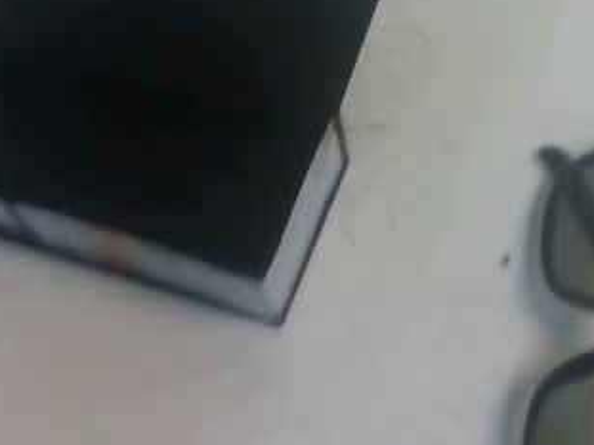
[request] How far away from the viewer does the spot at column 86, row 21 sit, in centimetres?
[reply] The spot at column 86, row 21 appears at a camera distance of 42.4 centimetres.
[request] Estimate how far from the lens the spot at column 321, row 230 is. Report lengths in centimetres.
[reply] In camera coordinates, the spot at column 321, row 230 has a depth of 42.4 centimetres.
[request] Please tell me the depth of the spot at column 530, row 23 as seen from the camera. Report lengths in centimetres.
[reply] The depth of the spot at column 530, row 23 is 44.5 centimetres.
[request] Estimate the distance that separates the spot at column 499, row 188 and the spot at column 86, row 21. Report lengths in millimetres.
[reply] Going straight from the spot at column 499, row 188 to the spot at column 86, row 21 covers 162 millimetres.
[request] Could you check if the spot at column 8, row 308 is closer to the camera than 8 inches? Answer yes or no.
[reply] No.
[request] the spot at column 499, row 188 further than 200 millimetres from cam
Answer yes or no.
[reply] Yes.
